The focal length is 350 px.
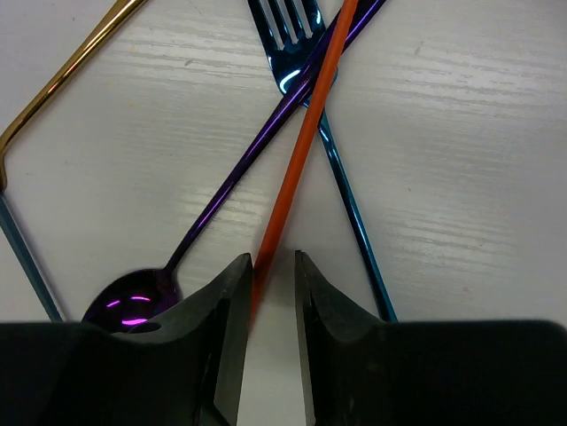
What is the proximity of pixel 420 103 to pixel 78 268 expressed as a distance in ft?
0.575

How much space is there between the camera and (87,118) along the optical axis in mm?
150

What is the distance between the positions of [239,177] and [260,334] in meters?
0.078

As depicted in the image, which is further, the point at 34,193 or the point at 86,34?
the point at 34,193

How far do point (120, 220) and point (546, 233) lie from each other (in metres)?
0.184

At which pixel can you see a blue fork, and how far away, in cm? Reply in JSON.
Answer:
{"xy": [288, 35], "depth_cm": 12.9}

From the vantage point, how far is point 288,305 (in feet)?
0.543

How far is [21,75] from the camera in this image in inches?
5.84

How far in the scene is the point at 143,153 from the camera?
0.499 ft

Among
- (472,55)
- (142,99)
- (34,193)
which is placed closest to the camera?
(472,55)

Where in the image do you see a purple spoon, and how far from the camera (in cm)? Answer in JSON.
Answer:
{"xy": [221, 200], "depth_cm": 15.1}

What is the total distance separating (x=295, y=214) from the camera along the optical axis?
15.1 centimetres

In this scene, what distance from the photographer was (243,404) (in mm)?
188

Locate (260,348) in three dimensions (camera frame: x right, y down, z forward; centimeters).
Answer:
(-1.3, 6.6, 17.5)

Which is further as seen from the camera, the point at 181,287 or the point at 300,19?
the point at 181,287

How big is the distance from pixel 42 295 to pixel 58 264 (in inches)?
0.79

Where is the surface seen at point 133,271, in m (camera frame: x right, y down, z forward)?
(-0.075, 0.027, 0.171)

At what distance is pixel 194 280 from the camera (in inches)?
6.61

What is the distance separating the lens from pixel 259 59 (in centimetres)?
13.4
